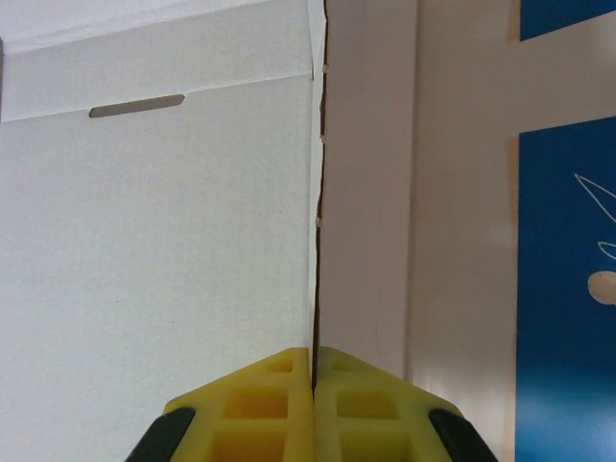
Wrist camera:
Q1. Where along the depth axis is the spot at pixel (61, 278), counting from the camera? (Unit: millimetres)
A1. 138 mm.

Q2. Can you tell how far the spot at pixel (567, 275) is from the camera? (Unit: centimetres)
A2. 43.1 cm.

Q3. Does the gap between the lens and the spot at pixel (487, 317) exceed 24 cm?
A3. Yes.

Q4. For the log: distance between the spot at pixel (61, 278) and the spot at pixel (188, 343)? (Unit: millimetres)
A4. 59 mm.

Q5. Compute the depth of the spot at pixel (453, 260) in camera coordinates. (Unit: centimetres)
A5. 52.3 cm.

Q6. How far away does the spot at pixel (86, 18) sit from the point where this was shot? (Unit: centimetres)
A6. 16.7 cm.

